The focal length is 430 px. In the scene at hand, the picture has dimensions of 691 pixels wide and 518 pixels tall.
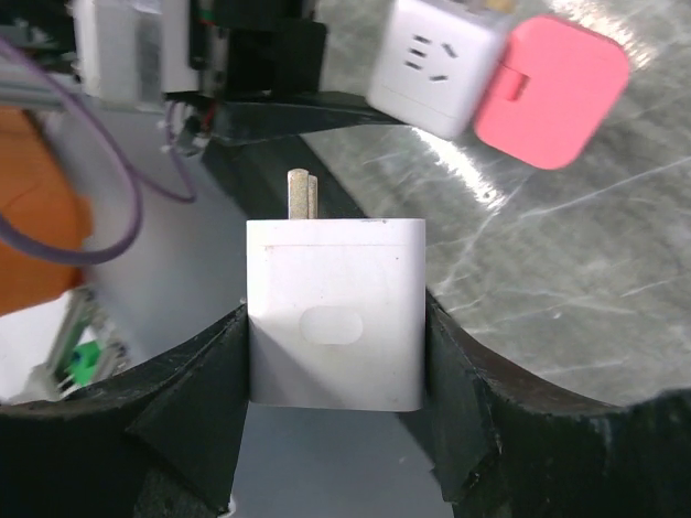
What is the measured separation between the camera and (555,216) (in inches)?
12.97

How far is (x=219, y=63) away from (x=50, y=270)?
2.280 feet

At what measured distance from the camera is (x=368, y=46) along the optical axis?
0.393 m

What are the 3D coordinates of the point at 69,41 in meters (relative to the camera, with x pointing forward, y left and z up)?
(0.257, 0.163, 0.129)

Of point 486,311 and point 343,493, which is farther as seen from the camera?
point 343,493

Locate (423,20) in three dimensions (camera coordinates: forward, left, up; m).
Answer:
(0.201, -0.037, 0.112)

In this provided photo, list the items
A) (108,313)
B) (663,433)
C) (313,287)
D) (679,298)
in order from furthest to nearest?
(108,313), (679,298), (313,287), (663,433)

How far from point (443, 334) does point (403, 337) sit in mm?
16

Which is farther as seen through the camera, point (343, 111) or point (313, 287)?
point (343, 111)

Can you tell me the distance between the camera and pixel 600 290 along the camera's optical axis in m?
0.321

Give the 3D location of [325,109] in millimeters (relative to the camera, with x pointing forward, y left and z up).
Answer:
(232, 11, 80)

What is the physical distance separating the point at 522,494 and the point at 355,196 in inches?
15.04

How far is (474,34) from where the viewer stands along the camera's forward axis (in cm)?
19.5

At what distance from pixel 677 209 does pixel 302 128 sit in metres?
0.256

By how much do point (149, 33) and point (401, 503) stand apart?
1.570 feet

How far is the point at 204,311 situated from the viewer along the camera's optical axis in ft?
1.952

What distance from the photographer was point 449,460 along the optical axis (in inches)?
3.76

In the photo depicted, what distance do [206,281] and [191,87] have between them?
1.330ft

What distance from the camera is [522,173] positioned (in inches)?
13.30

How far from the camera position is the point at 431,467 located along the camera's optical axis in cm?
43.1

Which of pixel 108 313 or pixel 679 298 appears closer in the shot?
pixel 679 298

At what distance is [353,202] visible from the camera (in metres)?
0.431

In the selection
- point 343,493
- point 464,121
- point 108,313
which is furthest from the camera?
point 108,313
